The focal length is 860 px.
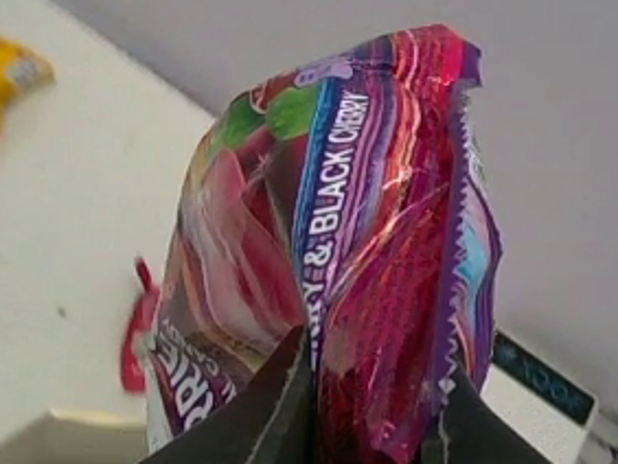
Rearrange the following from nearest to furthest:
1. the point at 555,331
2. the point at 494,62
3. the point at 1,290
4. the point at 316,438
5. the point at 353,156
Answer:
the point at 316,438 → the point at 353,156 → the point at 494,62 → the point at 1,290 → the point at 555,331

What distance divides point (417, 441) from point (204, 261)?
0.231 feet

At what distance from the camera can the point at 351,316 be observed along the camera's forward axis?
0.427 feet

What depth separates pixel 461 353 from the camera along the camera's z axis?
0.431 feet

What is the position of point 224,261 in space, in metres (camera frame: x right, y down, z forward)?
(-0.016, 0.006, 0.166)

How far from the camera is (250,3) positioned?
0.652 metres

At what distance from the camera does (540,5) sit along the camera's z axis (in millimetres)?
518

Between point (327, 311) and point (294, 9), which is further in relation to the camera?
point (294, 9)

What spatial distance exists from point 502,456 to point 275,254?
71mm

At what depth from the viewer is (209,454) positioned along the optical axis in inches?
3.57

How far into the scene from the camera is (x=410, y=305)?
0.128 metres

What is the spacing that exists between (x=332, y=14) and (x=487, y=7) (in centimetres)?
12.4

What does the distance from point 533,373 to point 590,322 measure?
71 millimetres

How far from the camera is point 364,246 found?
0.137 m

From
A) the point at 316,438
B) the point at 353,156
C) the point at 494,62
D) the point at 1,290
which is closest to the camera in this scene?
the point at 316,438

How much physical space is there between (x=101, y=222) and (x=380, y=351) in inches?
22.75

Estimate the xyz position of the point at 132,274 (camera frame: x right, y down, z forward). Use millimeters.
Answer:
(-130, 32, 661)

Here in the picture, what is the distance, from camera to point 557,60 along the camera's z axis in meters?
0.536

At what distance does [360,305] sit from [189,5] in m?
0.599

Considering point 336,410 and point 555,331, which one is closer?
point 336,410

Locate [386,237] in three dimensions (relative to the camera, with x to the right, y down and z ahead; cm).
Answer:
(1.3, 0.1, 13.7)

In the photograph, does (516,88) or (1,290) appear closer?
(516,88)

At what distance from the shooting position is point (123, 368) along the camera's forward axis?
620mm
